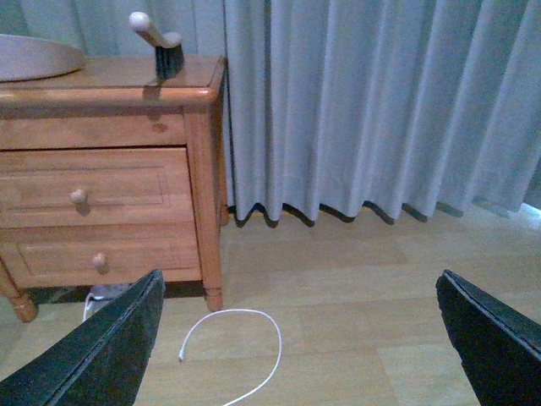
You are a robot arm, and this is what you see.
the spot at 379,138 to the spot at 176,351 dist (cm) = 74.2
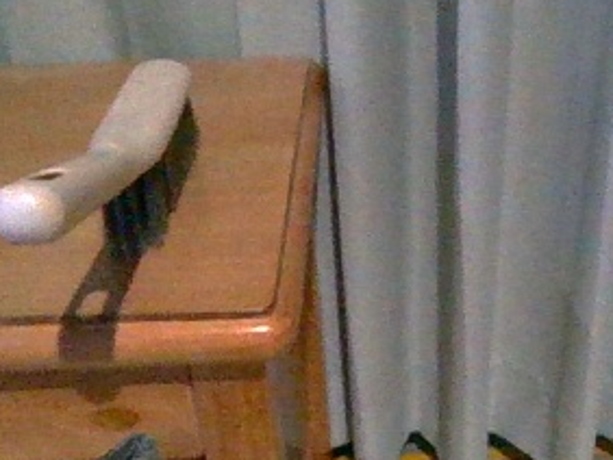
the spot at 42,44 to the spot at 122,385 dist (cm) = 42.9
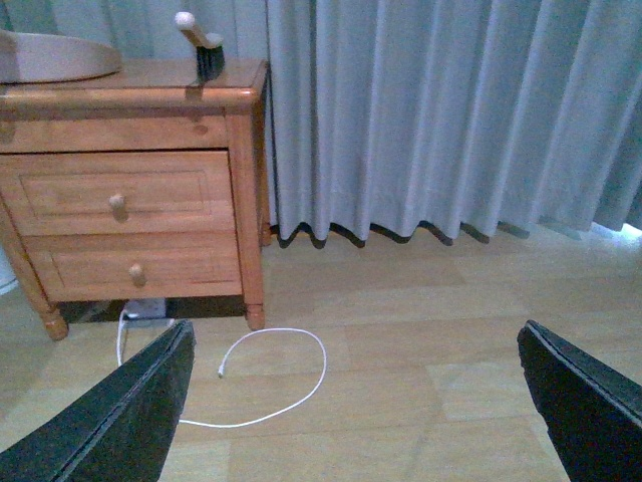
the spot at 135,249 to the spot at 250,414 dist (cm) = 36.2
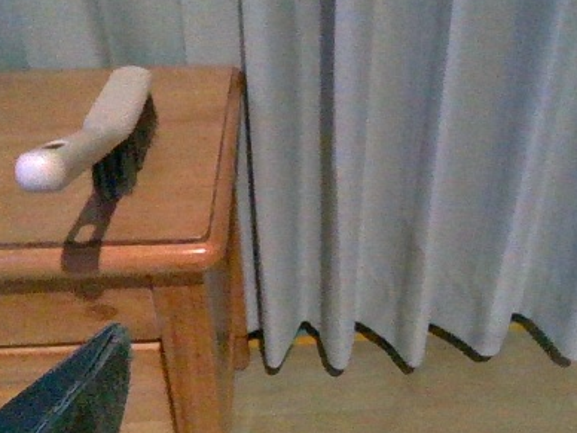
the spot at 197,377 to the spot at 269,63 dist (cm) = 40.0
